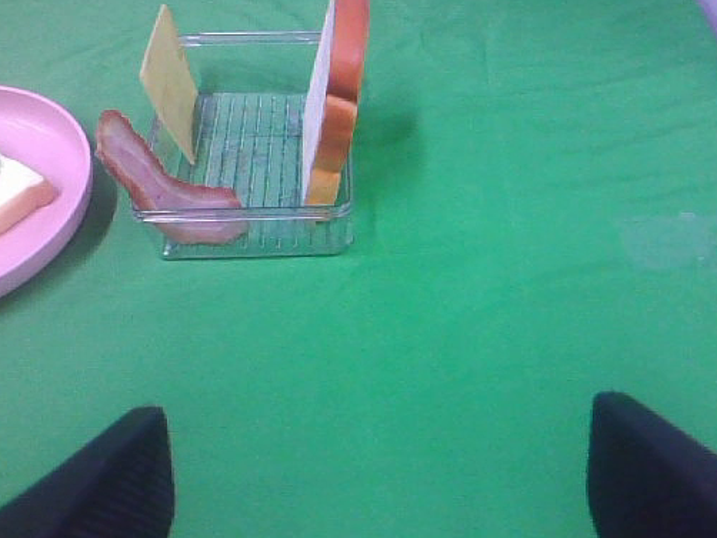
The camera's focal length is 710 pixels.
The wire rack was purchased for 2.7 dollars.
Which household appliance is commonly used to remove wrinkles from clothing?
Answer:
An iron
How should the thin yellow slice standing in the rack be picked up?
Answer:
It should be gripped gently by its flat faces near the top edge and lifted straight up.
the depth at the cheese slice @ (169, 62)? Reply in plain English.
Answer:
About 51.0 centimetres from the camera.
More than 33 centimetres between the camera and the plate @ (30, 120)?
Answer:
yep
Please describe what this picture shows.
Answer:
The picture shows a wire rack holding several food-like items on a green surface, with part of a pink plate at the left and two dark gripper tips at the bottom.
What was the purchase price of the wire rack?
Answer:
2.7 dollars
